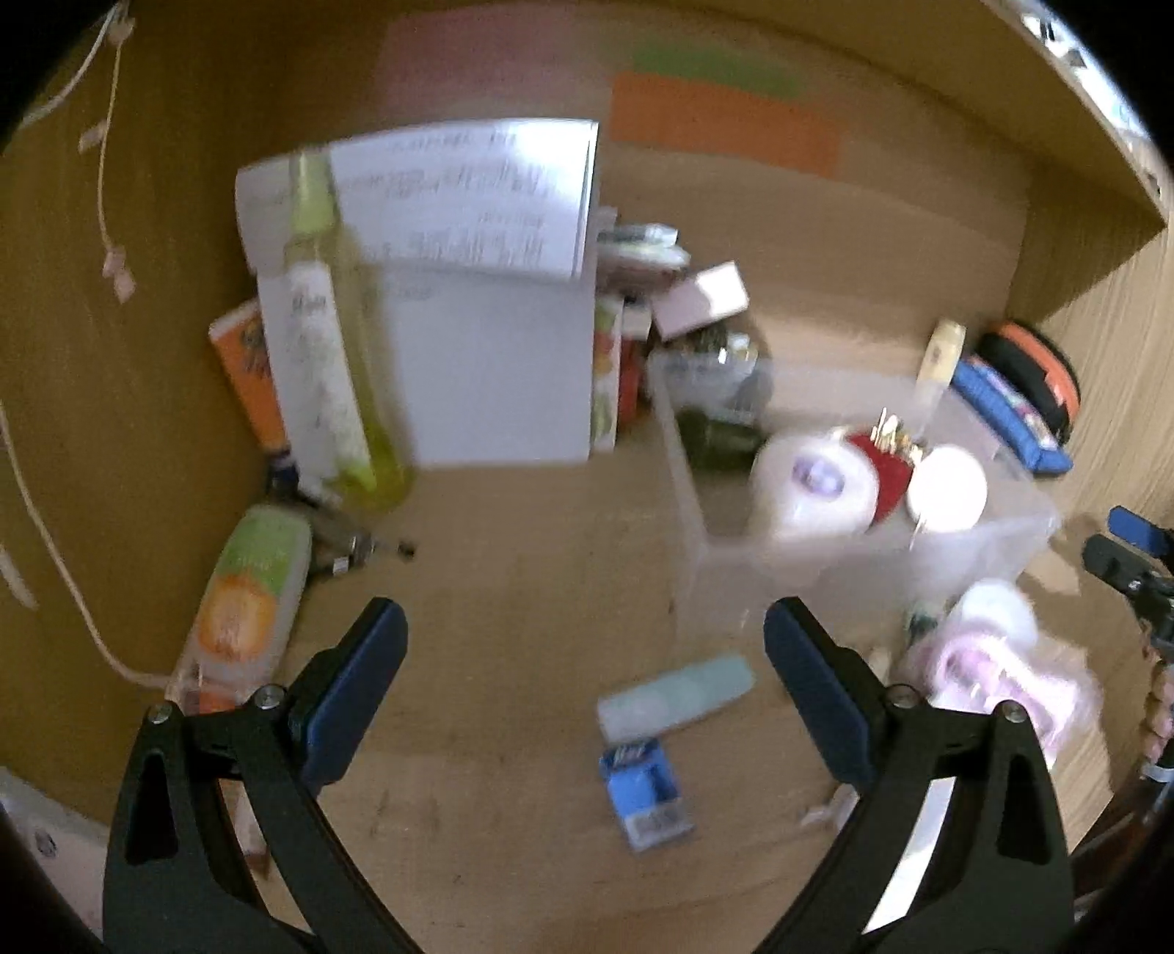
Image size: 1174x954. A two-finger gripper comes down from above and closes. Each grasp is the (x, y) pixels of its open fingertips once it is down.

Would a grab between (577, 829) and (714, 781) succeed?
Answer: Yes

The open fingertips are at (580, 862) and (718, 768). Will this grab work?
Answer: Yes

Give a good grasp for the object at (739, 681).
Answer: [[586, 790], [743, 724]]

